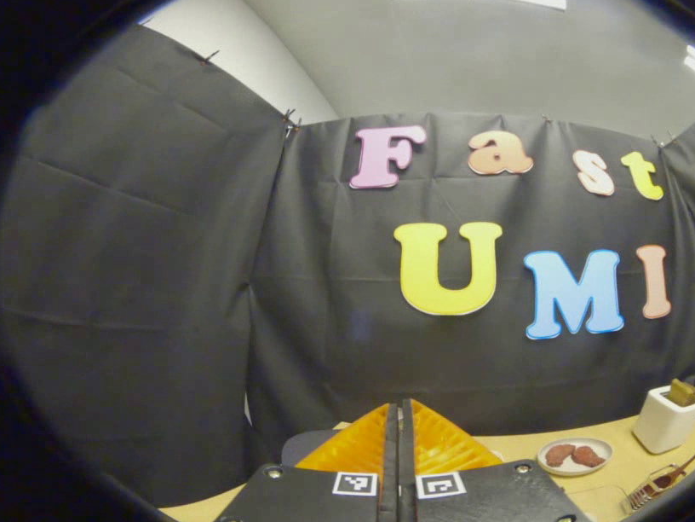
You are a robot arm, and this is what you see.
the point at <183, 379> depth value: 663 mm
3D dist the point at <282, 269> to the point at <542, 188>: 1013 mm
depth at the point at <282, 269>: 969 mm
